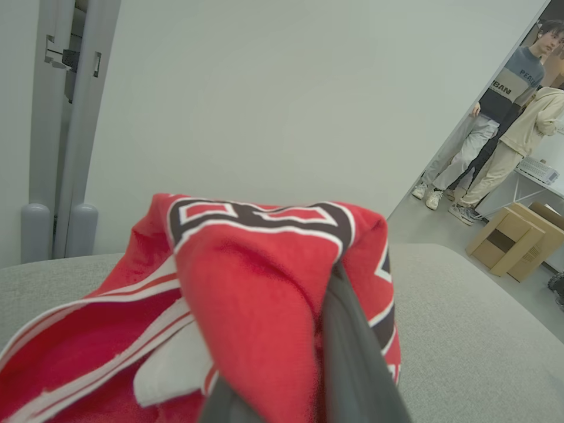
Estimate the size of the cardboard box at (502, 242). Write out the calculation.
Physical span ≈ 45.1 cm
Edges: (484, 263), (525, 218)
Span in pixels = √((525 − 484)² + (263 − 218)²) = 61 px
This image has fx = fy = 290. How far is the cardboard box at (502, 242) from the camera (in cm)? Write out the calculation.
Distance from the camera = focal length × physical span / span in pixels = 290 × 45.1 / 61 = 214.4 cm
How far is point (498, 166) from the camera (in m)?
2.936
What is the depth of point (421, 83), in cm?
73.0
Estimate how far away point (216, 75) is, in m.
0.484
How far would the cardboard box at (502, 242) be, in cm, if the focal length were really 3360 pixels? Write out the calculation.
Distance from the camera = focal length × physical span / span in pixels = 3360 × 45.1 / 61 = 2484.2 cm
